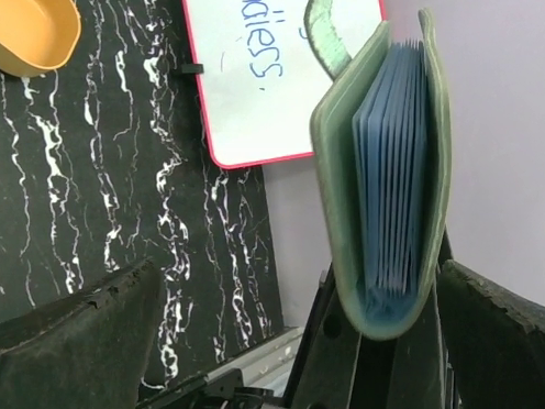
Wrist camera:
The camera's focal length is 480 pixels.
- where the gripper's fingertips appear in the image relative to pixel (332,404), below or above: above
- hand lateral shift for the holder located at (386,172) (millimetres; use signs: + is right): +24
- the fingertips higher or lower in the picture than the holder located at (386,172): lower
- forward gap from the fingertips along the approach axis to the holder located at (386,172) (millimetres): 6
